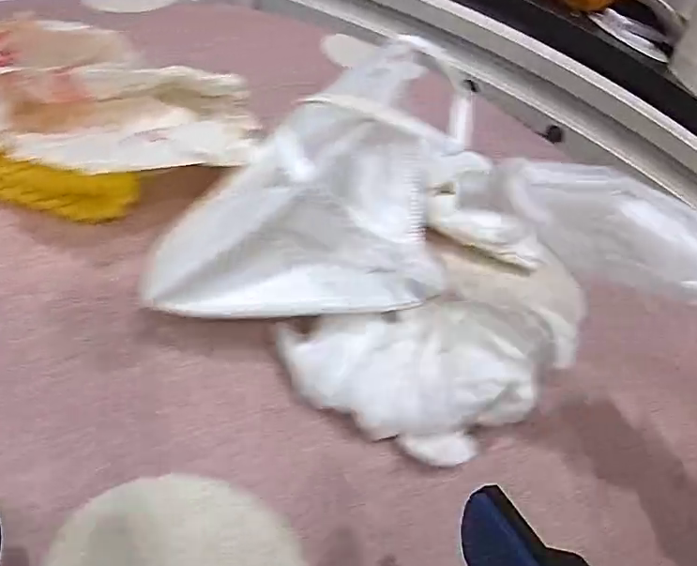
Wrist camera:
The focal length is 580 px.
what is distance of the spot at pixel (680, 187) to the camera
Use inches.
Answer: approximately 19.1 inches
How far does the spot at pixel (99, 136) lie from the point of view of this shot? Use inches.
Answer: approximately 7.1 inches
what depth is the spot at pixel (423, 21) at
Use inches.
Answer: approximately 20.5 inches
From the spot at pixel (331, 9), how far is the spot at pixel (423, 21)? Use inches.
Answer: approximately 4.0 inches
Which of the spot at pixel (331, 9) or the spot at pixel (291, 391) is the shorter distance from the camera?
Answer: the spot at pixel (291, 391)
